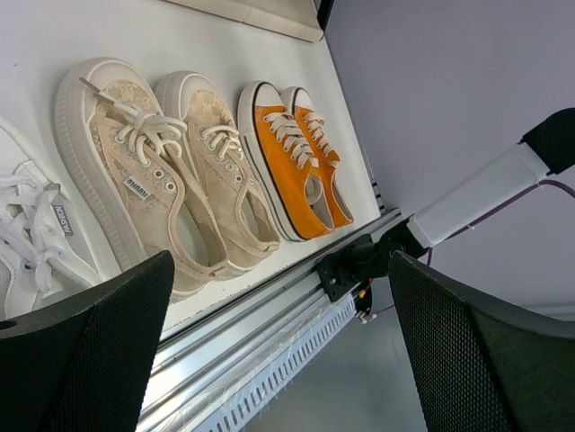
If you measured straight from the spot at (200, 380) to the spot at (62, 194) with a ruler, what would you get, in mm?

~234mm

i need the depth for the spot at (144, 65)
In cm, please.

~41.5cm

